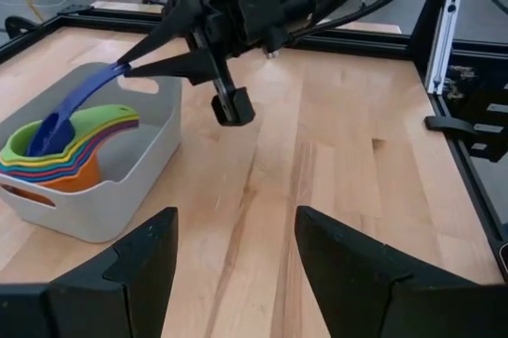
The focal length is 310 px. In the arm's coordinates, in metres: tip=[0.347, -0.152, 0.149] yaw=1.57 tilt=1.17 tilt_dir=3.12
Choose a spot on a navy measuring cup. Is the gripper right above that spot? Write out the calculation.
Navy measuring cup: at (67, 118)
Where the gripper would land: below the image
Error right in the image ≈ -0.139 m
Error up in the image ≈ 0.171 m
Image right, in the arm's axes = (cos(yaw), sin(yaw)) = (cos(1.57), sin(1.57)) = (0.001, 1.000)
Image up, in the arm's axes = (-sin(yaw), cos(yaw)) = (-1.000, 0.001)
Move = error right × image right + error up × image up = -0.139 × (0.001, 1.000) + 0.171 × (-1.000, 0.001) = (-0.171, -0.139) m
Goal = tip + move = (0.347, -0.152) + (-0.171, -0.139) = (0.176, -0.291) m
Distance to move = √((-0.171)² + (-0.139)²) = 0.220 m
Lined up (within 0.02 m)? 0.220 ≥ 0.02, so no
